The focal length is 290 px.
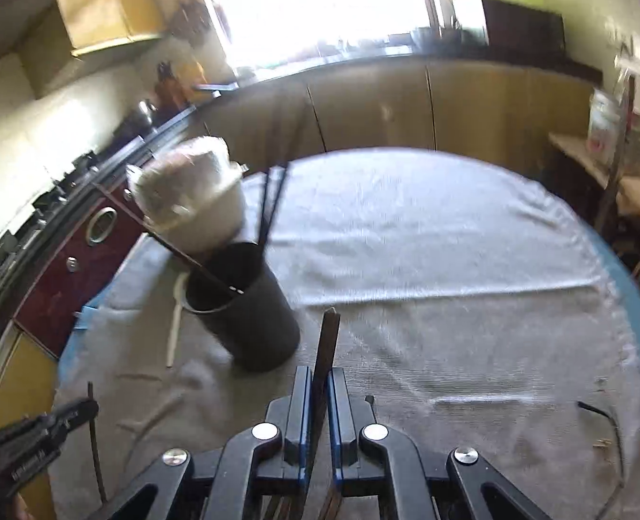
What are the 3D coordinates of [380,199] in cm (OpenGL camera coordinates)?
(9.2, 9.3, -43.3)

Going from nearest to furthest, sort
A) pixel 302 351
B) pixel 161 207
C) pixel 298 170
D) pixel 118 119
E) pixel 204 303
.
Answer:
pixel 204 303
pixel 302 351
pixel 161 207
pixel 298 170
pixel 118 119

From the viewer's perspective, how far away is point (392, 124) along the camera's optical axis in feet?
3.221

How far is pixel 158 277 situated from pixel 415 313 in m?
0.401

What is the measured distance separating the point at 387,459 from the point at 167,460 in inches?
2.26

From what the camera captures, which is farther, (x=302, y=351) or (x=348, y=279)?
(x=348, y=279)

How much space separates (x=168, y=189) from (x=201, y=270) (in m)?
0.199

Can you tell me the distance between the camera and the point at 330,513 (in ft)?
0.514

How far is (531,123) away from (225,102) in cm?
118.3

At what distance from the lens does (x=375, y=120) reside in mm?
982

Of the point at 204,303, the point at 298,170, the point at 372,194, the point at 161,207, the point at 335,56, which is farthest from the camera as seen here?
the point at 335,56

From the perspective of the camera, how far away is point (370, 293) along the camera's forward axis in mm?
306

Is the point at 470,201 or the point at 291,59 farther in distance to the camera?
the point at 291,59

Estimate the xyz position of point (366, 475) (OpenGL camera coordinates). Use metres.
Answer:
(0.012, -0.054, -0.059)

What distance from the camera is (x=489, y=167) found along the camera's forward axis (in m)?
0.445

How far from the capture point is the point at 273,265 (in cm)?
37.9

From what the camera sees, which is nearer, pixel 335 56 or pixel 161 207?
pixel 161 207

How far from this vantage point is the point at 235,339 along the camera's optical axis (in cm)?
23.0

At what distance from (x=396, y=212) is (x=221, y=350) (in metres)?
0.291

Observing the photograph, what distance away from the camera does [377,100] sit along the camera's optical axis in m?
0.928

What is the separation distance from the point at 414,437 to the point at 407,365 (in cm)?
6.6

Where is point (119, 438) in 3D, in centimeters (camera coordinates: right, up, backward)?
(-23.5, -19.8, -23.4)

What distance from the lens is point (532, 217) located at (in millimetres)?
330
